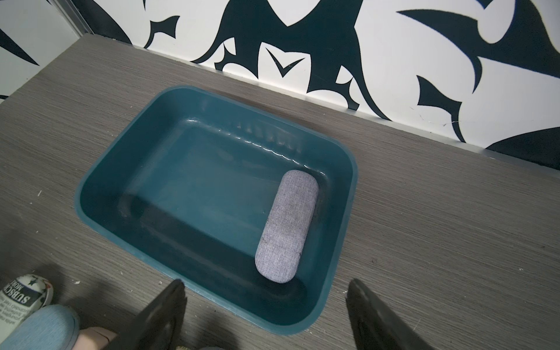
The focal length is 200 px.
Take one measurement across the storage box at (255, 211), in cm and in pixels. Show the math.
Actual span ≈ 34.5 cm
Endpoints: (117, 137), (339, 256)
Span in the image = sqrt((339 - 117)^2 + (256 - 137)^2) = 252 px
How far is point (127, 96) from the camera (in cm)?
44.8
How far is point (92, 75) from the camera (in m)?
0.480
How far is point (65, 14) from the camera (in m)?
0.507
